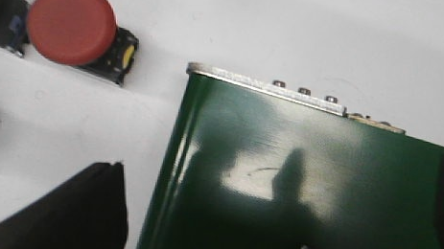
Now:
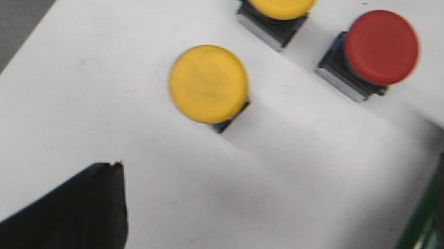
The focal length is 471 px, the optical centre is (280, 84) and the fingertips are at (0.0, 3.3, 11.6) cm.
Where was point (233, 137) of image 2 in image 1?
out of view
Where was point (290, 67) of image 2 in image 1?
[39, 70]
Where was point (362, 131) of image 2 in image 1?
[134, 117]
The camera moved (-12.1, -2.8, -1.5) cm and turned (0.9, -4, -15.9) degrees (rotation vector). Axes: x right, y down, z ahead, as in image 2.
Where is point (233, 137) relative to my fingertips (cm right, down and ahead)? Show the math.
Same point in image 1: out of view, so can't triangulate
Depth ≈ 29.5 cm
Right of the camera = (x − centre x) × depth ÷ focal length = (233 − 280) × 29.5 ÷ 471 = -2.9 cm
Down from the camera = (y − centre y) × depth ÷ focal length = (137 − 84) × 29.5 ÷ 471 = 3.3 cm
Offset = (right, down, depth) − fingertips = (-2.9, 3.3, 29.5) − (0.0, 3.3, 11.6) = (-2.9, 0.0, 17.9) cm
Would closing now pinch that exact spot? no
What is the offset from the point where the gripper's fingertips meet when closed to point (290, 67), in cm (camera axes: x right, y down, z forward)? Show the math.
Same point in image 1: (39, 70)
Lens distortion: small
Without the rotation = (39, 70) rotated by (-0.9, 4, 15.9) degrees = (90, 19)
Parallax in x = 90 − 290 = -200 px
Pixels from centre = 90 − 280 = -190 px
Depth = (focal length × move right − pixels from centre × move ahead) ÷ parallax = (471 × (-12.1) − (-190) × (-1.5)) ÷ (-200) = (-5699.1 − 285) ÷ (-200) = -5984.1 ÷ (-200) = 29.9 cm
Right of the camera = (x − centre x) × depth ÷ focal length = (290 − 280) × 29.9 ÷ 471 = 0.6 cm
Down from the camera = (y − centre y) × depth ÷ focal length = (67 − 84) × 29.9 ÷ 471 = -1.1 cm
Offset = (right, down, depth) − fingertips = (0.6, -1.1, 29.9) − (0.0, 3.3, 11.6) = (0.6, -4.4, 18.3) cm
Would closing now pinch that exact spot? no
